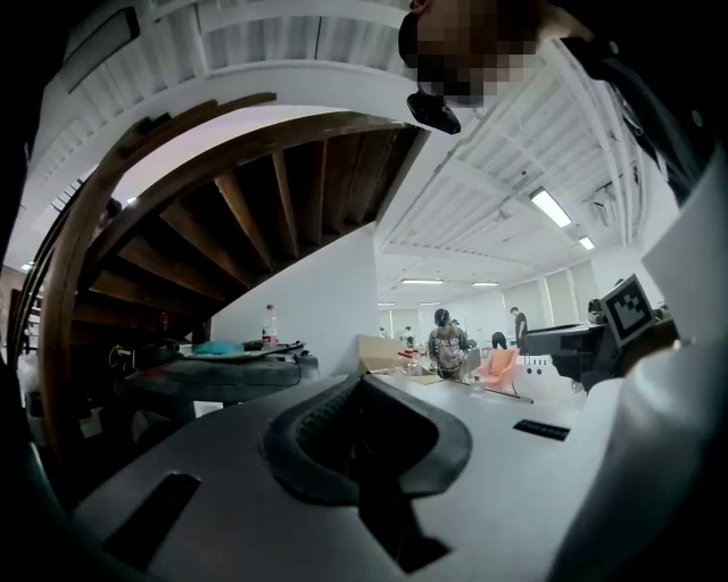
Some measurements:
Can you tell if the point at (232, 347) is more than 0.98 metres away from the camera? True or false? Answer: False.
